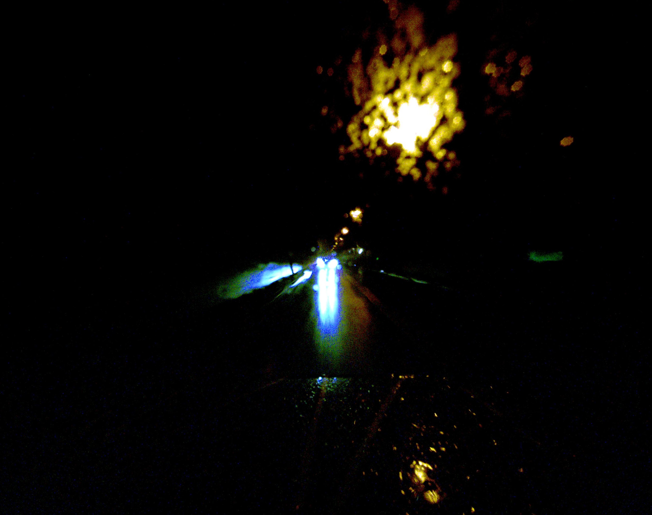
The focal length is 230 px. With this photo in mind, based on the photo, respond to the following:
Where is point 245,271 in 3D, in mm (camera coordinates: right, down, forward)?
(-3459, 474, 9727)

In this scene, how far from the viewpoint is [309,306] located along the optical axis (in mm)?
8104

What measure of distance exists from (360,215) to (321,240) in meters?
26.3

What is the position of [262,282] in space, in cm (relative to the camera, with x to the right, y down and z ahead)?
(-335, 115, 1184)

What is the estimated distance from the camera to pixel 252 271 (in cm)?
1072

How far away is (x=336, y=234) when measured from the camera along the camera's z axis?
33188mm

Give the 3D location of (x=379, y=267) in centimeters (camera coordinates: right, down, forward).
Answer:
(711, 103, 3106)

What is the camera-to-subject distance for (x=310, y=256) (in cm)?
4555

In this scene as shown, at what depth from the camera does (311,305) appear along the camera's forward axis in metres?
8.28

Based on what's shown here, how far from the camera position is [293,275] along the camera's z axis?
67.5 ft

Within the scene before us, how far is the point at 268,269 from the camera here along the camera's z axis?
13292mm

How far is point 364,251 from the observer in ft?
144

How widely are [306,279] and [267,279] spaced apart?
6056 millimetres

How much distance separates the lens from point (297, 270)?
24.4m
